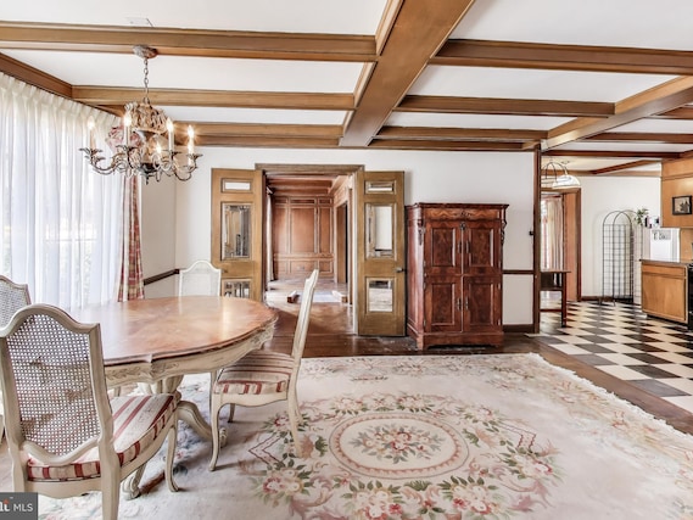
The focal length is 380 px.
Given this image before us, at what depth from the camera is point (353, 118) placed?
3.58 meters

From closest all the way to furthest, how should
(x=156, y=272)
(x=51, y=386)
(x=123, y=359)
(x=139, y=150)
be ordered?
(x=51, y=386) < (x=123, y=359) < (x=139, y=150) < (x=156, y=272)

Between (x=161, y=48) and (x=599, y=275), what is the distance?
310 inches

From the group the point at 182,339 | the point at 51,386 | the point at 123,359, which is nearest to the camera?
the point at 51,386

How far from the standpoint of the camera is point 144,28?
220 cm

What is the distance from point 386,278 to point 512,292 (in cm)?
167

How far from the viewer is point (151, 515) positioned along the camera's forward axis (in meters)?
1.69

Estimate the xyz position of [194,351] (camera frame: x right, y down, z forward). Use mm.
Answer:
(-664, 399, 1648)

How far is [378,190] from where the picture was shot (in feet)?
15.6

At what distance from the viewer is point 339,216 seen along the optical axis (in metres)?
10.1

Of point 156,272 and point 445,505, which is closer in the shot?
point 445,505

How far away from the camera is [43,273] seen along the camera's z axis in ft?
8.98

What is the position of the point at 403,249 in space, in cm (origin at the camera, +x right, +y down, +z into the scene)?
(72, -14, 478)

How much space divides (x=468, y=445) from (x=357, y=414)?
0.76 meters

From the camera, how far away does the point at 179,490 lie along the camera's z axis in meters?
1.86

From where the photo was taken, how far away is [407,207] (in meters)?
4.77

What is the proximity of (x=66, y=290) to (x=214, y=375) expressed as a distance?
1391mm

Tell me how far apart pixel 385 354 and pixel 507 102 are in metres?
2.72

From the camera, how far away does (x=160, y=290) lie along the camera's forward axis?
441 cm

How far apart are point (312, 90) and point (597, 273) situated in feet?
21.7

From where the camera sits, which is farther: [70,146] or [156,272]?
[156,272]

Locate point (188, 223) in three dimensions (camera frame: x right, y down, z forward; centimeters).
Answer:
(-195, -45, 464)

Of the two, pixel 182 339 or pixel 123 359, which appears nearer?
pixel 123 359
